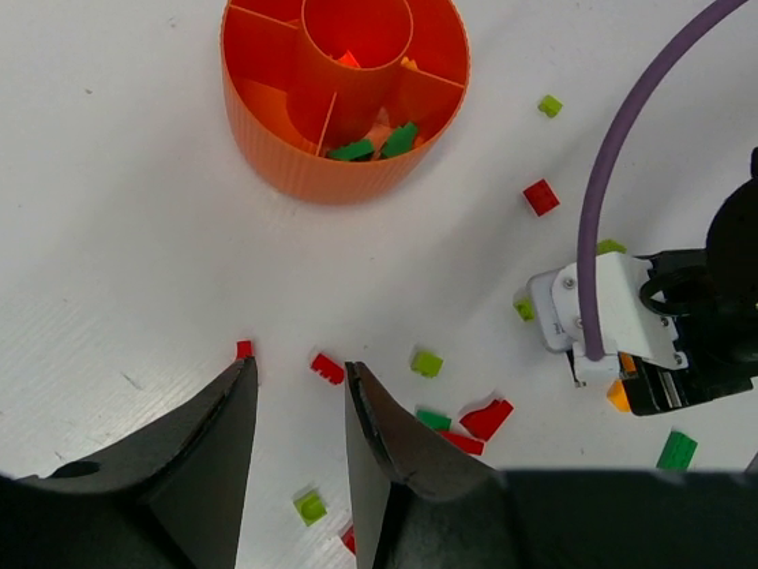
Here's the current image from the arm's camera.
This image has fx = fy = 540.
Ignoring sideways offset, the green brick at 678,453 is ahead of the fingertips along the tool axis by 3in.
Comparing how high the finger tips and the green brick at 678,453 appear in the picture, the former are higher.
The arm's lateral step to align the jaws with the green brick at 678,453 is 11in to the right.
